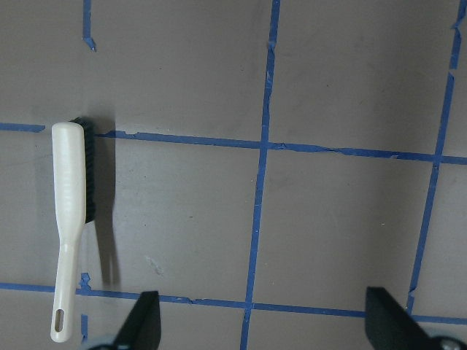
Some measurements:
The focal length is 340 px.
Prompt: Is the gap between the fingertips and the handle at (67, 269) smaller than 71 centimeters?
A. No B. Yes
Response: B

